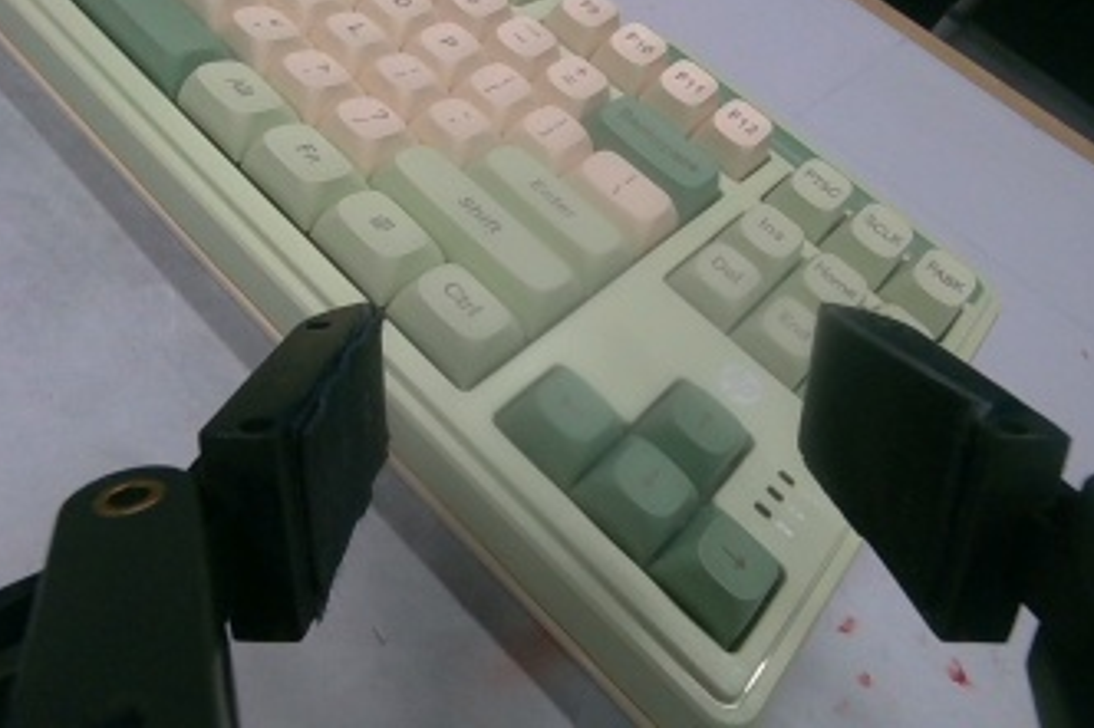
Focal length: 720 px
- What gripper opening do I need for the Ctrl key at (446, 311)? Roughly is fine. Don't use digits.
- two centimetres
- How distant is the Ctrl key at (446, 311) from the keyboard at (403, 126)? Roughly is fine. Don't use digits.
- five centimetres
